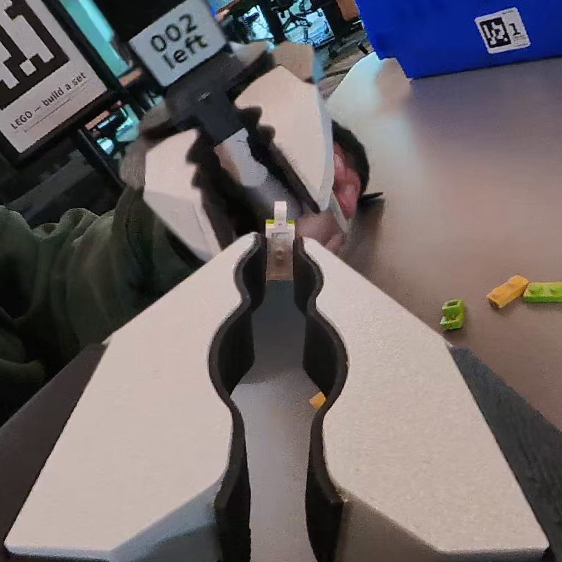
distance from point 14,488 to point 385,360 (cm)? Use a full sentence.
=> The distance from point 14,488 to point 385,360 is 6 cm.
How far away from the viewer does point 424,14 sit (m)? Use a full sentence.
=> The depth of point 424,14 is 0.46 m.
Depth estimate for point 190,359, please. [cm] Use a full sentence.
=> The range from the camera to point 190,359 is 9 cm.
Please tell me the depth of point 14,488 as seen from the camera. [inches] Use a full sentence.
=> The camera is separated from point 14,488 by 3 in.
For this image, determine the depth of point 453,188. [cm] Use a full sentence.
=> In this image, the depth of point 453,188 is roughly 32 cm.
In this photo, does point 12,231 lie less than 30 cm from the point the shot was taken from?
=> no
